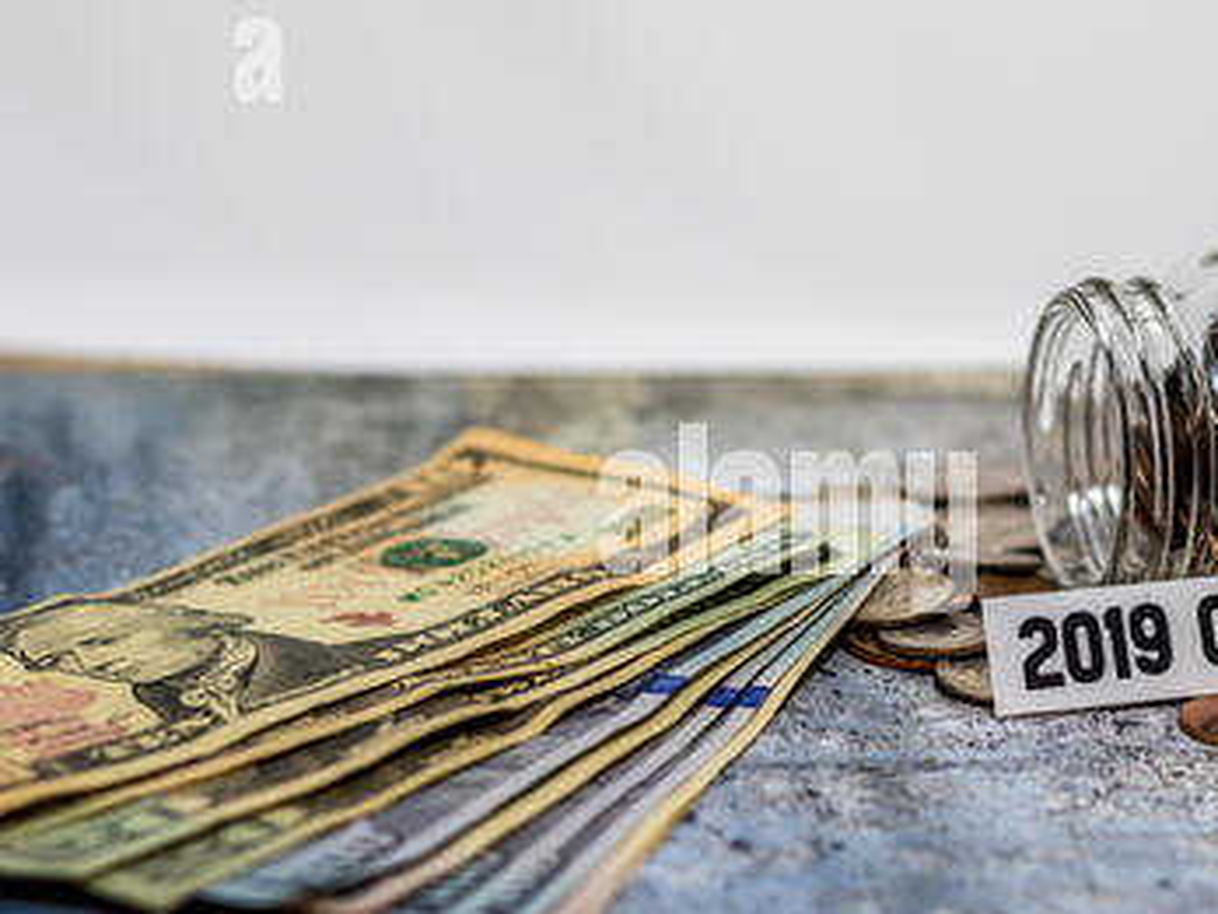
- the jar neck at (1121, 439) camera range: 34 cm
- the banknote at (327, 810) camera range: 29 cm
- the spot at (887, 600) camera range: 35 cm
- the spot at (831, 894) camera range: 28 cm
